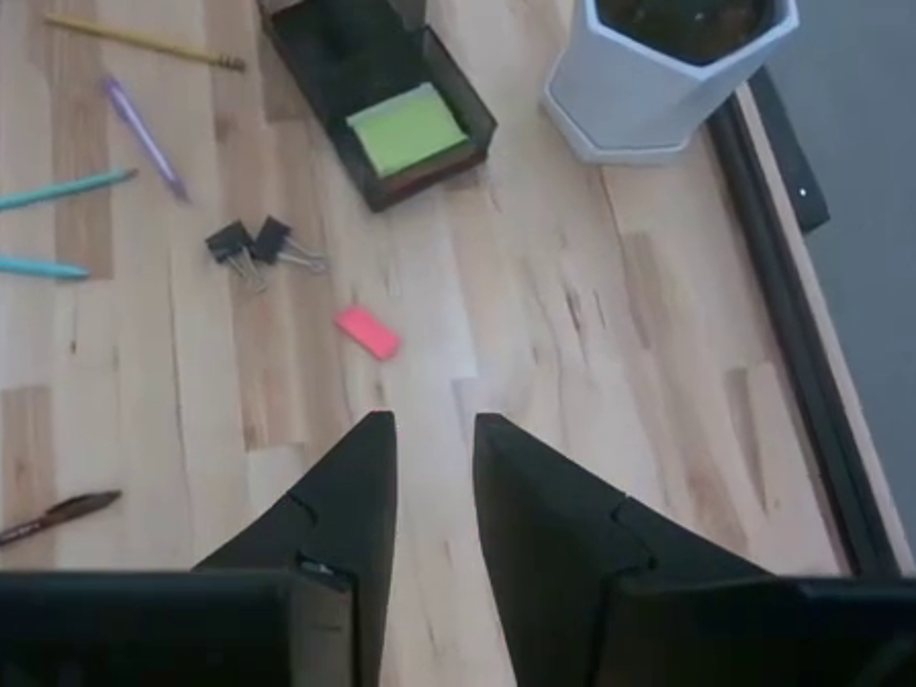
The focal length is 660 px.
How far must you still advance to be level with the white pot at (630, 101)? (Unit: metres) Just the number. 0.374
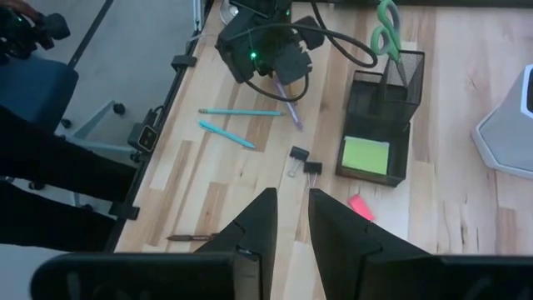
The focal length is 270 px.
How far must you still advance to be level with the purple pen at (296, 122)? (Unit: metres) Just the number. 0.427
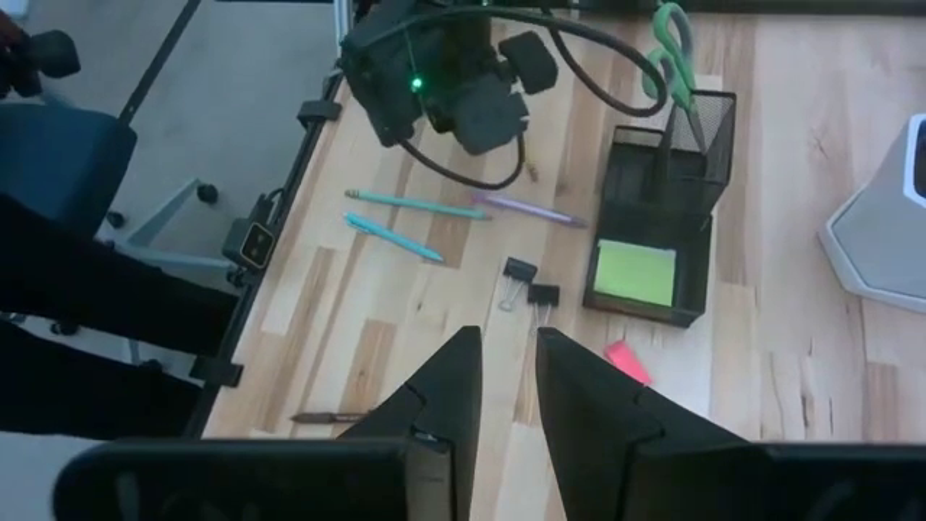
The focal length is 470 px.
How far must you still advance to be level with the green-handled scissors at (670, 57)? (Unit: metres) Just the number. 0.359
